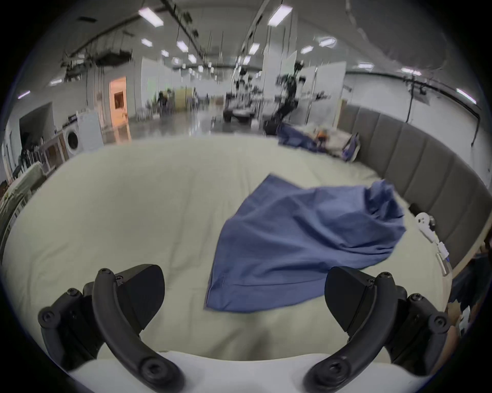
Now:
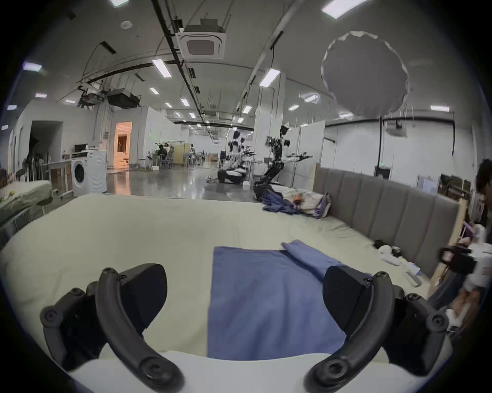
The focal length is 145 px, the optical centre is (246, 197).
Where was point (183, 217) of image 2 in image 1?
[171, 156]
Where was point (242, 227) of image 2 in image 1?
[253, 164]
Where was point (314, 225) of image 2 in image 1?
[343, 170]
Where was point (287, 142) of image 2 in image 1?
[302, 78]
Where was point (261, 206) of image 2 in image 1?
[276, 140]
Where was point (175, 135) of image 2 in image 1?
[175, 81]
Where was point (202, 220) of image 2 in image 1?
[196, 158]
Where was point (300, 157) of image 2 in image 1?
[317, 97]
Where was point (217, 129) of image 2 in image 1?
[221, 71]
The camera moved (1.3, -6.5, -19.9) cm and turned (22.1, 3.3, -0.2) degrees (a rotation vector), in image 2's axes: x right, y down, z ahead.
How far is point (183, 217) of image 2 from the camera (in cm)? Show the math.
Match in image 1: (171, 156)
Lens distortion: too large to triangulate
Depth by eye ≈ 68.9 cm
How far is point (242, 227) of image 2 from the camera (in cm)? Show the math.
Match in image 1: (253, 164)
Lens distortion: small
Corrected for the turn = (253, 164) rotated by (-22.1, -3.3, 0.2) degrees = (245, 221)
Shift in y = 221 - 227 = -6 px, too small to triangulate
Depth by eye ≈ 68.1 cm
